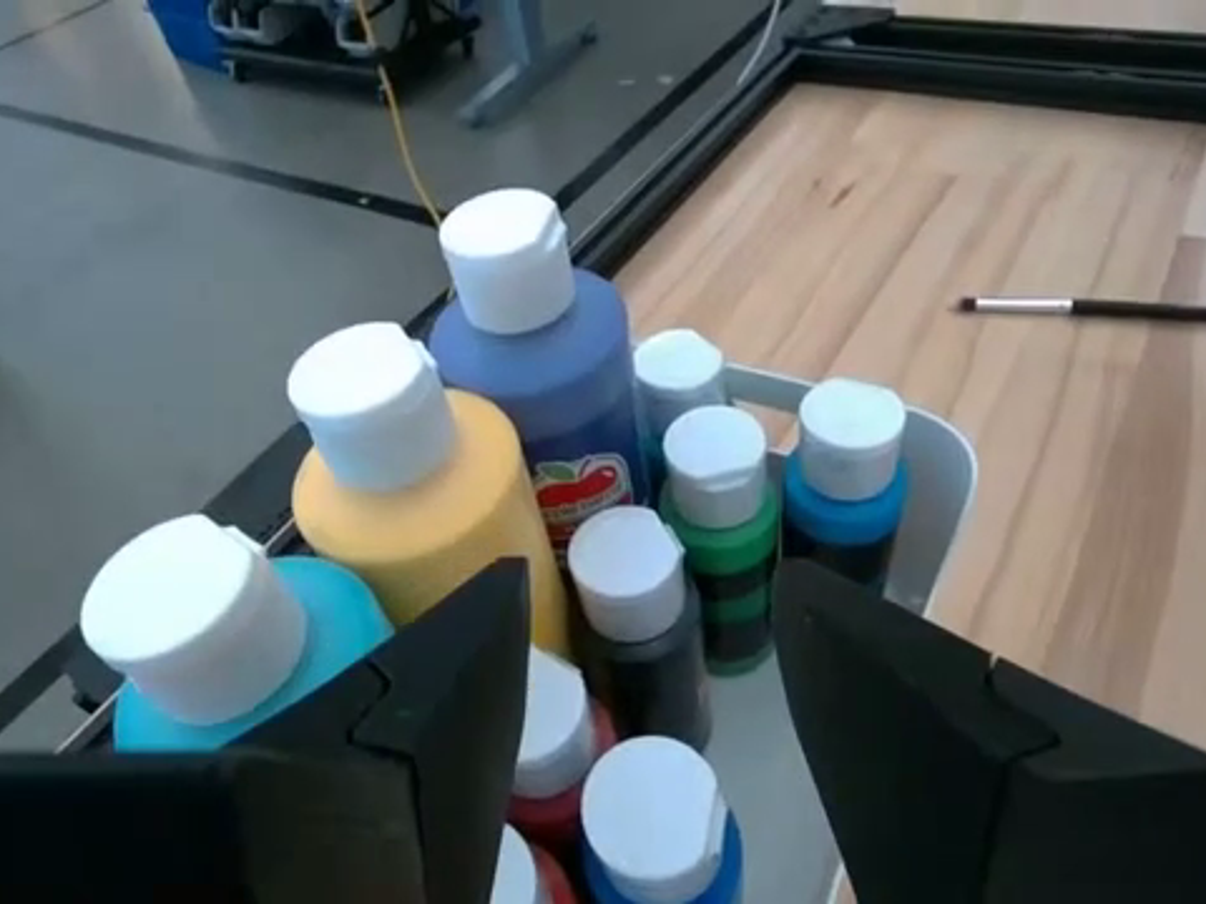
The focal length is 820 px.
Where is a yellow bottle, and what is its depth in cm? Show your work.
Location: (415, 511)
Endpoints: (306, 539), (522, 472)
Size in the image = √((522 − 306)² + (539 − 472)²) = 226 px
True size ≈ 4.5 cm
Distance = focal length × true size ÷ size in the image = 820 × 4.5 ÷ 226 = 16.3 cm
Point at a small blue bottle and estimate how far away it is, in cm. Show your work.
Location: (845, 475)
Endpoints: (785, 466), (904, 495)
Size in the image = √((904 − 785)² + (495 − 466)²) = 122 px
True size ≈ 3.3 cm
Distance = focal length × true size ÷ size in the image = 820 × 3.3 ÷ 122 = 22.2 cm
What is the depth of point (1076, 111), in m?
0.487
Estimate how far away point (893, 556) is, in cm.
25.7
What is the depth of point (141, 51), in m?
3.461
